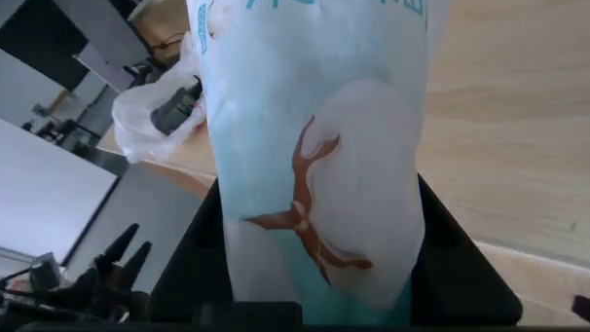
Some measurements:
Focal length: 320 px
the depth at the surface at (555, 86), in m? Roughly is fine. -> 0.24 metres, roughly.
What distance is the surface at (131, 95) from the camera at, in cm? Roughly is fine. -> Maybe 77 centimetres.
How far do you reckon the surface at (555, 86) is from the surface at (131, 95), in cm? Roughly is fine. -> That's roughly 80 centimetres.
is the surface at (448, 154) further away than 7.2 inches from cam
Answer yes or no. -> Yes.
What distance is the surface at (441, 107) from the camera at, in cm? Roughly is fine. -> Around 29 centimetres.
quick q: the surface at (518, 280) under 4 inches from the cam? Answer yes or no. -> No.
